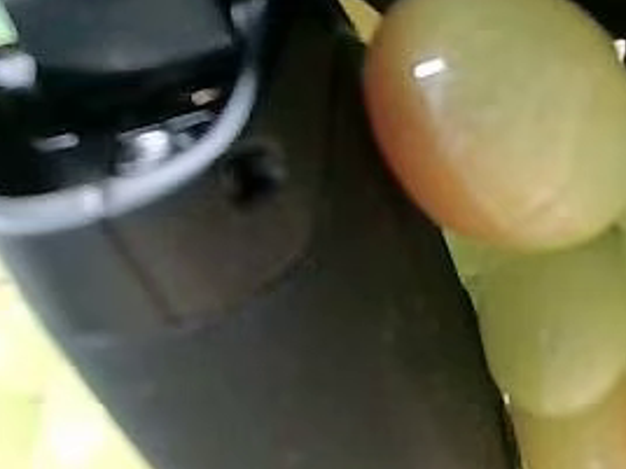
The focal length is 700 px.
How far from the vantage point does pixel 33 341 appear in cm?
10.5

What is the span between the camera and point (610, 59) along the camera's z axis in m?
0.063

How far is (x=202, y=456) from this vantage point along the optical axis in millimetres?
75

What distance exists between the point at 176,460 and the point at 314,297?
0.025 meters

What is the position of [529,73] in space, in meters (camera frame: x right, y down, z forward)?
(0.018, -0.014, 0.059)

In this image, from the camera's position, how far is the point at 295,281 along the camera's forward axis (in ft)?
0.205

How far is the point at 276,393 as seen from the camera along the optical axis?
2.72 inches

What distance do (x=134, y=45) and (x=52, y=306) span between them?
0.023m

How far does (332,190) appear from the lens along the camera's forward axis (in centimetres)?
6.2

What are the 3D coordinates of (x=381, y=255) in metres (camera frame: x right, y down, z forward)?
(0.007, 0.002, 0.068)

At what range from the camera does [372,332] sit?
0.069 metres

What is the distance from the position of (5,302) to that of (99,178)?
5.7 centimetres

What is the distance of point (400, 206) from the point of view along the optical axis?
69mm

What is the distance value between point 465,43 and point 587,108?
0.012 m

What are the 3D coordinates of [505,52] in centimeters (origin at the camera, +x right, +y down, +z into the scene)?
(1.6, -1.6, 5.9)

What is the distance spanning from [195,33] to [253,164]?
0.012 meters

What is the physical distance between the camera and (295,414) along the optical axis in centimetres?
7.0
